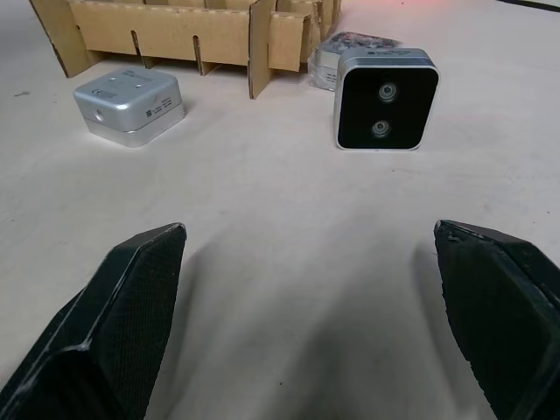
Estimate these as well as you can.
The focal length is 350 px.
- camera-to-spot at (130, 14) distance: 22.5 centimetres.
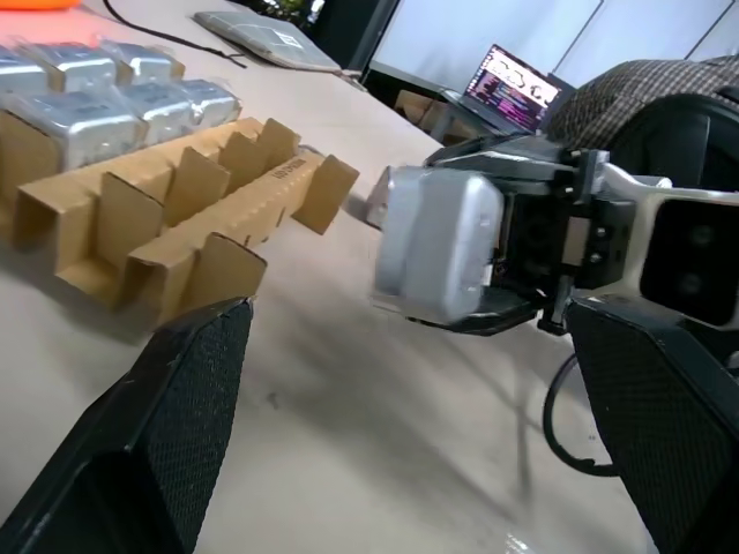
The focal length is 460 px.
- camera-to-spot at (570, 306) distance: 10.5 centimetres.
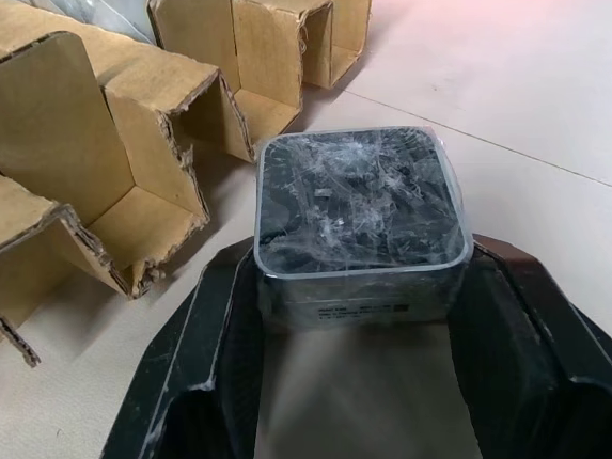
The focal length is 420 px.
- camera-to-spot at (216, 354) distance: 6.2 centimetres.
